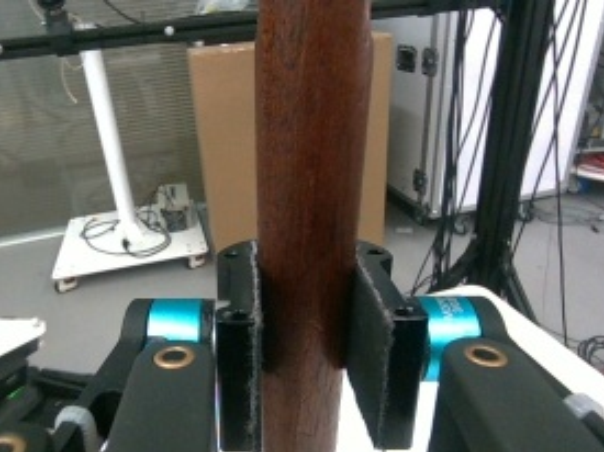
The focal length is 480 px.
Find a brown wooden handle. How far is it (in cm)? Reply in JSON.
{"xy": [312, 31], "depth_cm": 7.2}
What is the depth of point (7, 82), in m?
2.360
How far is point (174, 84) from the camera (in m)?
2.496
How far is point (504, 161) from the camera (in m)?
1.266
